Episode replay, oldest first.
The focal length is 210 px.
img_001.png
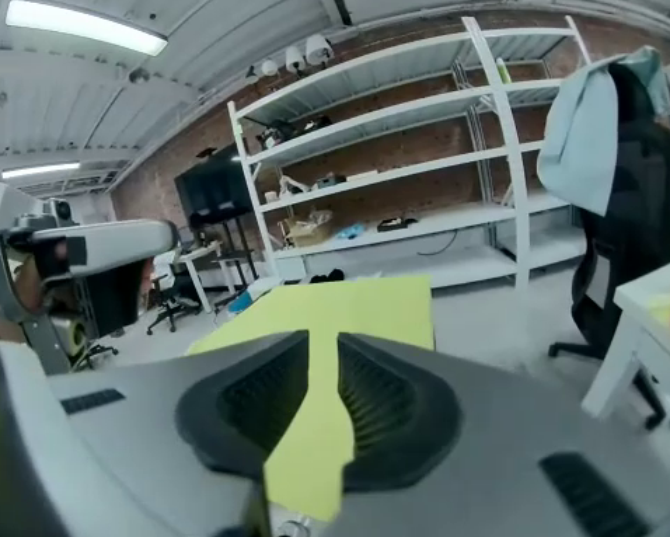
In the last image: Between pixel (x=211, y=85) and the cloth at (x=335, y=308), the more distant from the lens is pixel (x=211, y=85).
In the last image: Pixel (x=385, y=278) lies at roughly 0.70 metres from the camera.
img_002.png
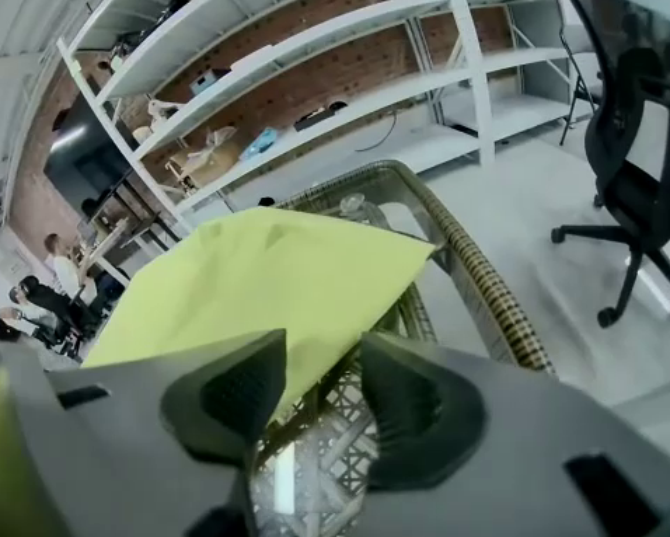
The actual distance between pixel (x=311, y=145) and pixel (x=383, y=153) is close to 0.57 metres.
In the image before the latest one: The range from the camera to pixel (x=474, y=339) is 1.14 metres.
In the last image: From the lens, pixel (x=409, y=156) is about 1.19 metres away.
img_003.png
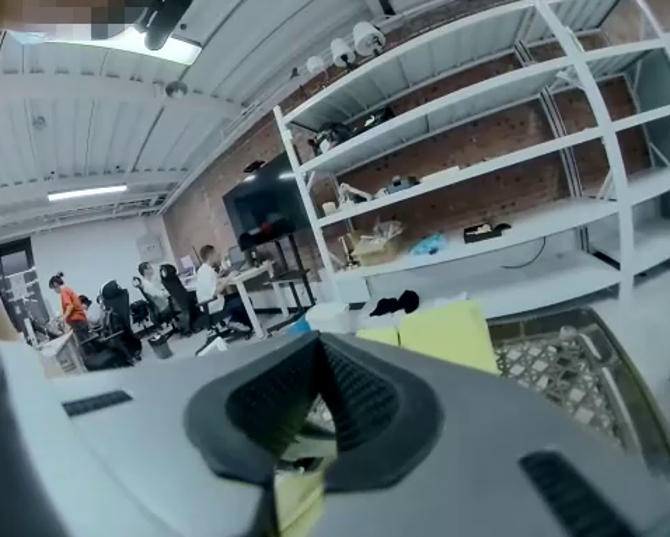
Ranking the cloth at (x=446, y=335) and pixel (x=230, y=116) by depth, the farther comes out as pixel (x=230, y=116).
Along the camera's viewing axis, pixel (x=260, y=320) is 2.84 metres out.
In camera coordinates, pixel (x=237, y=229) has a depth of 2.23 metres.
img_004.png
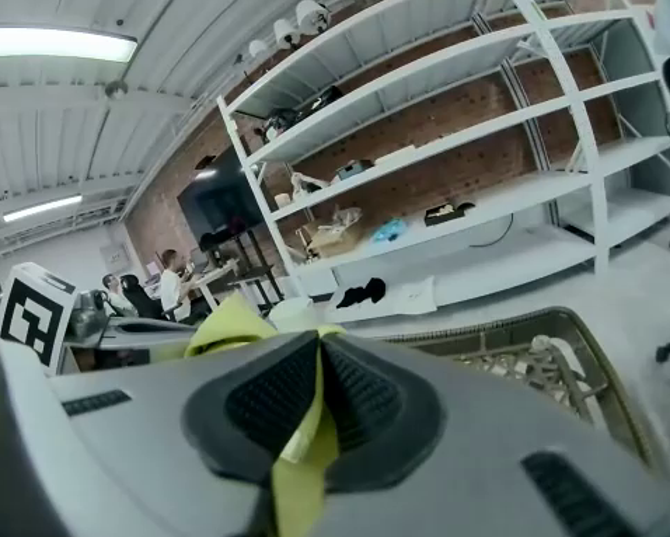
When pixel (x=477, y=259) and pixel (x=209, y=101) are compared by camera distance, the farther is pixel (x=209, y=101).
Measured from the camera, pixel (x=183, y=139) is 1.98 metres away.
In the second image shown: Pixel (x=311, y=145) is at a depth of 1.47 metres.
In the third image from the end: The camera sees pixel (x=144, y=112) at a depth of 1.03 metres.
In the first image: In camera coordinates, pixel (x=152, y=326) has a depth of 2.04 metres.
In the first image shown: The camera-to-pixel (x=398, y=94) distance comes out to 1.51 metres.
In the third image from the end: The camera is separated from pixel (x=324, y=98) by 1.24 metres.
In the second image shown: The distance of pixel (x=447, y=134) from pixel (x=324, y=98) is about 0.93 metres.
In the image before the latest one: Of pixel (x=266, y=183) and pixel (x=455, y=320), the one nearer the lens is pixel (x=455, y=320).
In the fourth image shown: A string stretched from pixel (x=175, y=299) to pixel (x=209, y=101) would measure 2.11 metres.
